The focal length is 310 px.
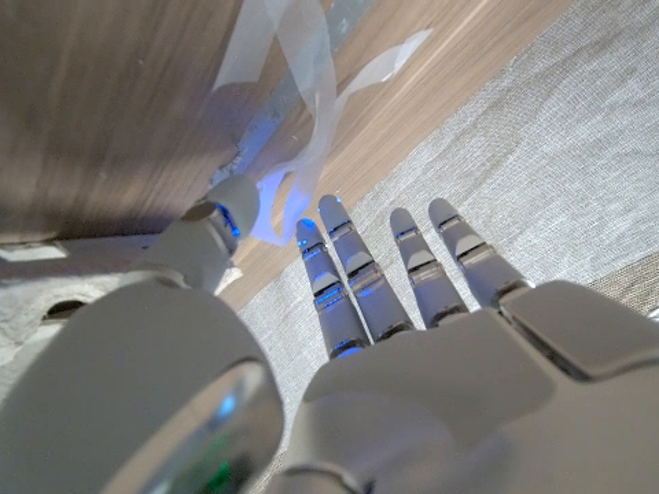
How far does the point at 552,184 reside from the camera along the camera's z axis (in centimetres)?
29.2

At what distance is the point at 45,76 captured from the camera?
0.082 m

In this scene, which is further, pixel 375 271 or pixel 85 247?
pixel 85 247

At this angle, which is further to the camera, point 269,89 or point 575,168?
point 575,168

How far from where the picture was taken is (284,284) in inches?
20.50

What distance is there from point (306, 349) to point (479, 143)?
15.36 inches

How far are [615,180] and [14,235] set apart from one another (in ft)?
1.337

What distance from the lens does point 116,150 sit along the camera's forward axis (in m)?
0.113

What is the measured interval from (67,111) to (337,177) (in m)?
0.205

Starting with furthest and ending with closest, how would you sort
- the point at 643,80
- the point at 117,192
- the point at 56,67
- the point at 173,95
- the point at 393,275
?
the point at 393,275, the point at 643,80, the point at 117,192, the point at 173,95, the point at 56,67

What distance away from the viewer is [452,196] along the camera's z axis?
0.352 m

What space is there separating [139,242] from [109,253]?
0.89 inches

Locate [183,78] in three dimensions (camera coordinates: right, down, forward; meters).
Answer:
(-0.046, -0.049, 0.104)

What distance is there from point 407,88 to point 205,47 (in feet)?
0.487

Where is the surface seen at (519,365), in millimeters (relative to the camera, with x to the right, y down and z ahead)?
(38, 22, 56)

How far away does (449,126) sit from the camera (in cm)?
34.5

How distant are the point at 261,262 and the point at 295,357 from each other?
0.750ft

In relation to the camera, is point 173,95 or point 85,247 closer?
point 173,95

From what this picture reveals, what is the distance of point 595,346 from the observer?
55mm

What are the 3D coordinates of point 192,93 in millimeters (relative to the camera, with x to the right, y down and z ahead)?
(-46, -48, 111)

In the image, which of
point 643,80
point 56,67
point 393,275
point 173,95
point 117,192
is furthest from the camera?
point 393,275

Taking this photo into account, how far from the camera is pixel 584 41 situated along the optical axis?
0.861ft

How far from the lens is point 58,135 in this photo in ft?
0.316
